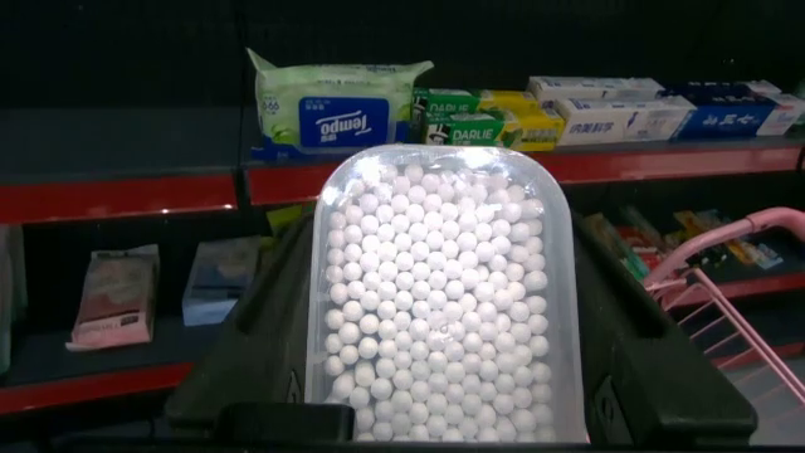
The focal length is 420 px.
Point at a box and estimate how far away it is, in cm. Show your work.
Position in the image: (601, 120)
Endpoints: (626, 101), (627, 140)
Size in the image = sqrt((627 - 626)**2 + (140 - 101)**2) = 39 px
Actual size ~ 5.5 cm
Depth = focal length * actual size / size in the image = 420 * 5.5 / 39 = 59.2 cm
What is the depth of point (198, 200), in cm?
45.9
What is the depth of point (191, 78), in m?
0.606
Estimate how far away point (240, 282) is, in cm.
79.0
